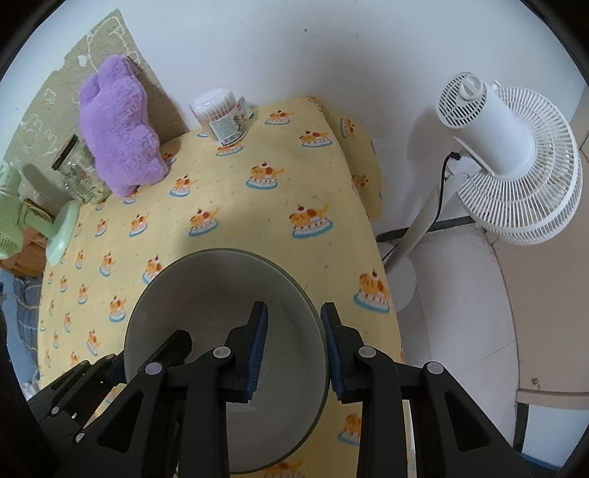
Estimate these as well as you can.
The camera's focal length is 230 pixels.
<question>Distance, the spot at pixel column 302, row 131 to the spot at pixel column 451, row 241, in centimeters? Digits only.</question>
<answer>95.7</answer>
<question>how far behind the spot at pixel column 302, row 131, depth-wise, is the spot at pixel column 451, row 241, in centimeters? Digits only.</question>
<answer>61.3</answer>
<question>Work out which of the spot at pixel column 115, row 233 and the spot at pixel column 409, row 282 is closer to the camera.</question>
<answer>spot at pixel column 115, row 233</answer>
<question>The spot at pixel column 409, row 282 from the spot at pixel column 115, row 233, distance, in centimeters? Digits only.</question>
<answer>96.6</answer>
<question>How far off is the spot at pixel column 243, row 301 from whoever took this picture, in centimeters? Digits only.</question>
<answer>14.5</answer>
<question>From the camera, how far is the spot at pixel column 435, row 100, in centimeters? Digits only.</question>
<answer>30.2</answer>
<question>What's the distance to the spot at pixel column 179, row 347 from the camera position, in centimeters? Digits only.</question>
<answer>12.7</answer>
<question>How far from the spot at pixel column 435, row 100 is the spot at pixel column 243, row 301, in centimeters? Digits only.</question>
<answer>47.8</answer>
